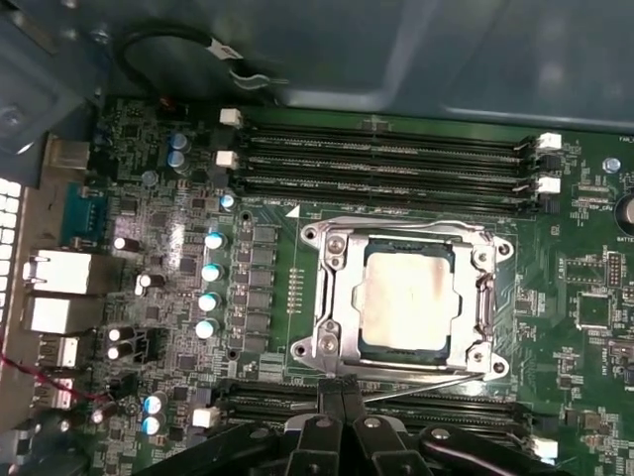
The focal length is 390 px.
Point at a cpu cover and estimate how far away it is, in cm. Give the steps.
Pixel: (330, 297)
Edges: (315, 298), (493, 306)
Apparent span = sqrt((493 - 315)**2 + (306 - 298)**2) = 178 px
Physical span ~ 8.3 cm
Distance = focal length * physical span / apparent span = 390 * 8.3 / 178 = 18.2 cm
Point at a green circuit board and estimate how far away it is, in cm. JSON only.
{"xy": [564, 398], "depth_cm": 18.3}
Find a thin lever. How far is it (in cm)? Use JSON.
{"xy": [414, 391], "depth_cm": 18.2}
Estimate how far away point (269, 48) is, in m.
0.155
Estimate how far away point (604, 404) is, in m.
0.183
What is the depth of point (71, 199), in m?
0.183
